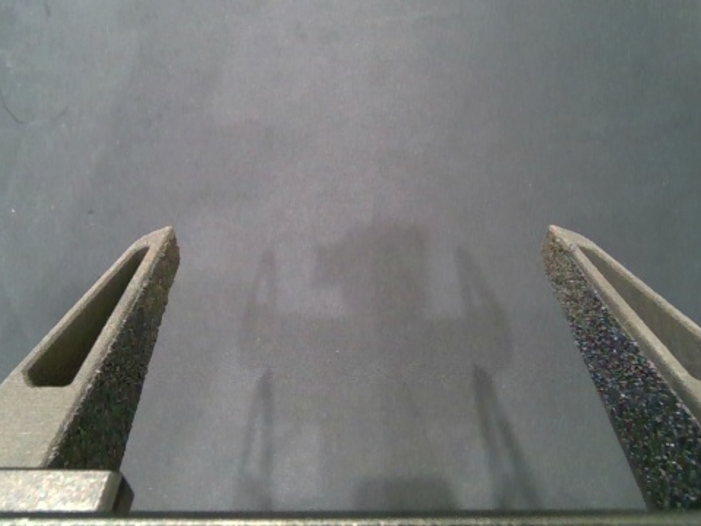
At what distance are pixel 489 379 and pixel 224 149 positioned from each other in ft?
0.641

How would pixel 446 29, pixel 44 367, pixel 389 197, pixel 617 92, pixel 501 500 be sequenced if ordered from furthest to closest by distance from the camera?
pixel 446 29, pixel 617 92, pixel 389 197, pixel 501 500, pixel 44 367

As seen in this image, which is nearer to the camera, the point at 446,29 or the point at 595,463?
the point at 595,463

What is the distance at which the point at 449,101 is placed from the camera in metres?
0.291

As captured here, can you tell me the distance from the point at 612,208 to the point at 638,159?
3.6 centimetres

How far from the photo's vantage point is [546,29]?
312 mm

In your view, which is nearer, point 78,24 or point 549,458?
point 549,458

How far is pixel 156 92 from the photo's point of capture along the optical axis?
0.994 ft

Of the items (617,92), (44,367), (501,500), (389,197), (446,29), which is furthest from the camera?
(446,29)

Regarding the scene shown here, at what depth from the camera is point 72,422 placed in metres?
0.068

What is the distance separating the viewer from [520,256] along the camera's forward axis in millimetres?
250

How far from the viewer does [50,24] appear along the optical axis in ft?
1.096

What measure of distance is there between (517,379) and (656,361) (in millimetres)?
146

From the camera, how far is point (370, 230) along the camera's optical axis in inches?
10.15

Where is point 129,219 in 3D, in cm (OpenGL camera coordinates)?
(-12.8, 2.5, -26.5)

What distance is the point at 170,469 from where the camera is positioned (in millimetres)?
211

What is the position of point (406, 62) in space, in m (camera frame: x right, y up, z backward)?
(0.035, 0.128, -0.305)

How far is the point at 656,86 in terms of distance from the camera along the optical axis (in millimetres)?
291

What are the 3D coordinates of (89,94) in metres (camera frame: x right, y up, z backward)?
(-0.175, 0.113, -0.305)

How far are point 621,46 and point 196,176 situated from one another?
10.76 inches

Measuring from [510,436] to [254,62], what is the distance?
26.7 centimetres

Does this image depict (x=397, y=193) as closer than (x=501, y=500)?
No

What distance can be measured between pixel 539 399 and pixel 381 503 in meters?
0.085
